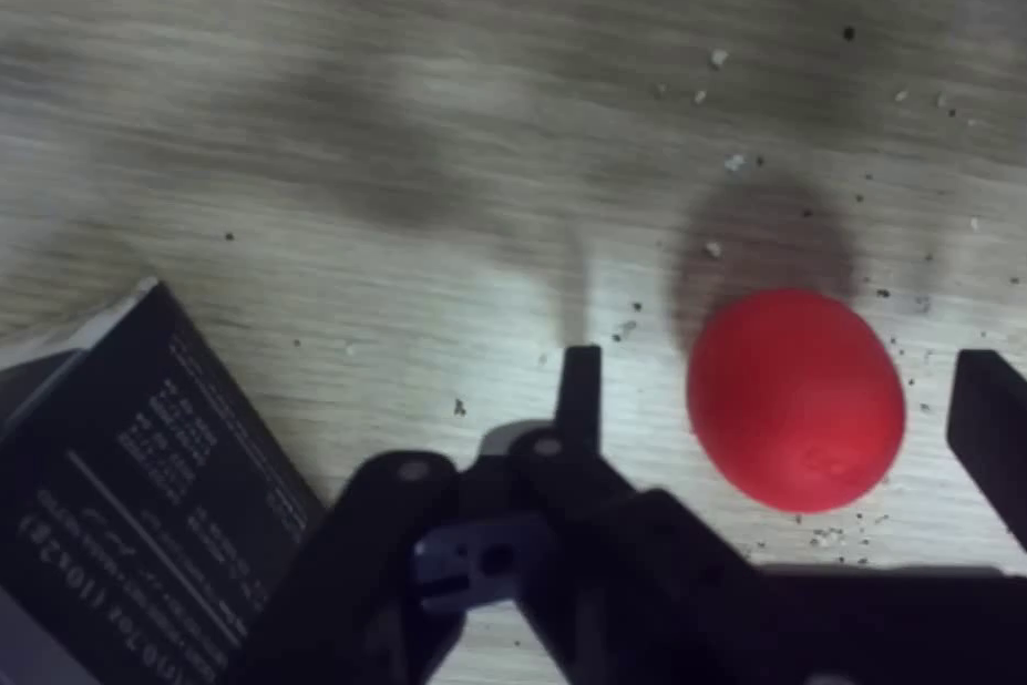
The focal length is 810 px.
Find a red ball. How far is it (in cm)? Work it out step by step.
Location: (796, 404)
Opposite edges: (729, 305), (861, 494)
Span in pixels = sqrt((861 - 729)**2 + (494 - 305)**2) = 231 px
Physical span ~ 4.4 cm
Depth = focal length * physical span / span in pixels = 810 * 4.4 / 231 = 15.4 cm
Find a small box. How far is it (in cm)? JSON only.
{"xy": [126, 505], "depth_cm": 12.9}
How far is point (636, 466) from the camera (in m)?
0.197
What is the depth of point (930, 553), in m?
0.220
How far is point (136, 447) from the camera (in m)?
0.137
